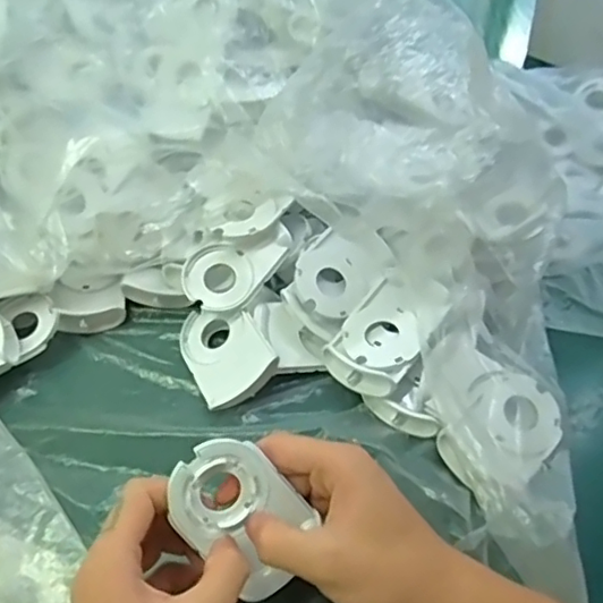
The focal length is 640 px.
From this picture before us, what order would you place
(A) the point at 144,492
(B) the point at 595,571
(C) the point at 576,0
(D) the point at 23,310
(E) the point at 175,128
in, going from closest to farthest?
(A) the point at 144,492 < (B) the point at 595,571 < (D) the point at 23,310 < (E) the point at 175,128 < (C) the point at 576,0

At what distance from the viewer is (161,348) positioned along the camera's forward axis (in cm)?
48.3

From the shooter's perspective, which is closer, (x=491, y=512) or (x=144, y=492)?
(x=144, y=492)

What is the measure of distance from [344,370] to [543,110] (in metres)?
0.342

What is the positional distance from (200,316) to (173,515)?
0.599ft

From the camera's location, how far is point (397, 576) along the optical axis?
0.985 ft

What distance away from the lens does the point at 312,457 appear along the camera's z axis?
329mm

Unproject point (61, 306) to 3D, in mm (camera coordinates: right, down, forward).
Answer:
(-186, 4, 500)

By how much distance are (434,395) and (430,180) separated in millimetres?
137

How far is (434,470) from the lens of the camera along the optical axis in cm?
40.0

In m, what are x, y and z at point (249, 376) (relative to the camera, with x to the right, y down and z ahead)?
(-0.035, 0.051, 0.438)

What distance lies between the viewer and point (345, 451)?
0.330 metres

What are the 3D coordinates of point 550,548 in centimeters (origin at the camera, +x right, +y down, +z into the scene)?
(13.6, 13.5, 35.1)

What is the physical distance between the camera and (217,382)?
447 mm

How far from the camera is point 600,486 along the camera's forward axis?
40.8cm

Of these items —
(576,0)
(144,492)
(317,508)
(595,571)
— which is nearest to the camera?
(144,492)

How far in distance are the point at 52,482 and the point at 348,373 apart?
0.669ft

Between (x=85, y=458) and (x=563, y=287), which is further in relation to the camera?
(x=563, y=287)

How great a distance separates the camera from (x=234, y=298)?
46.5cm

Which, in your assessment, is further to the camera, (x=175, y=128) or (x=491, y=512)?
(x=175, y=128)

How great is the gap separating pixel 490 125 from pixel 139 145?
0.279 metres

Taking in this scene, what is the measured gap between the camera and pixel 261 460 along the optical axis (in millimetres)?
336

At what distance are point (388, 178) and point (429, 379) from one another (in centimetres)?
13.3
